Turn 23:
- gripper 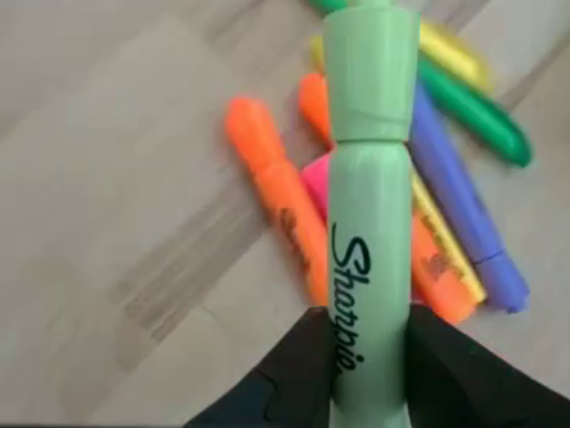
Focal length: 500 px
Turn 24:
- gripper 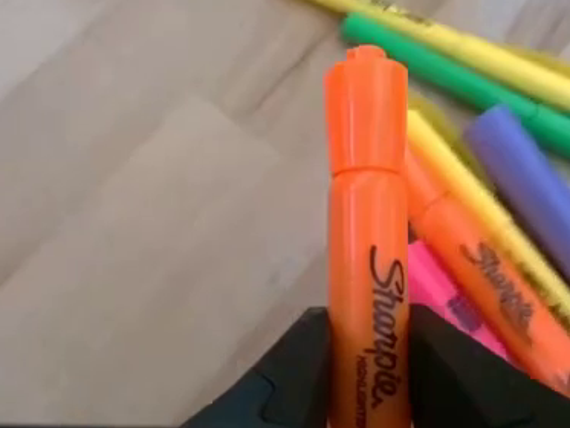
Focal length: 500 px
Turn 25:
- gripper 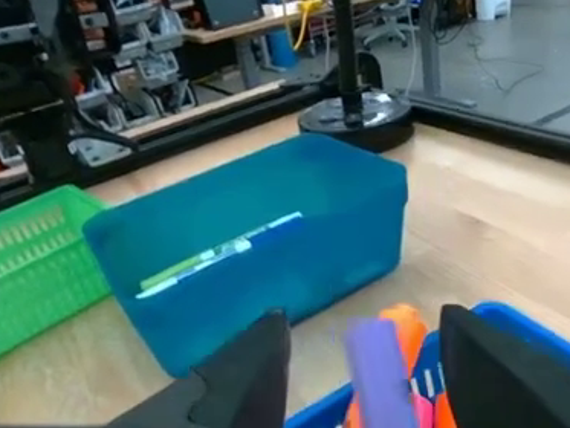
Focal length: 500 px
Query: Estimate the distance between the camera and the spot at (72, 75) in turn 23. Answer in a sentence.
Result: The spot at (72, 75) in turn 23 sits 20.4 centimetres from the camera.
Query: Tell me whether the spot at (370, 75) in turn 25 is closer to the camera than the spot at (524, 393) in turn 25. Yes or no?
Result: no
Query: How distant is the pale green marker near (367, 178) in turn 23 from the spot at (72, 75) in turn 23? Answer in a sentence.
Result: distance from the spot at (72, 75) in turn 23 to the pale green marker near (367, 178) in turn 23 is roughly 15.7 centimetres
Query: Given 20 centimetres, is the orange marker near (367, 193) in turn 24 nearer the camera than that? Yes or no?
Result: yes
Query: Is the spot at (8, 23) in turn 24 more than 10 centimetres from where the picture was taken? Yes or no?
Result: yes
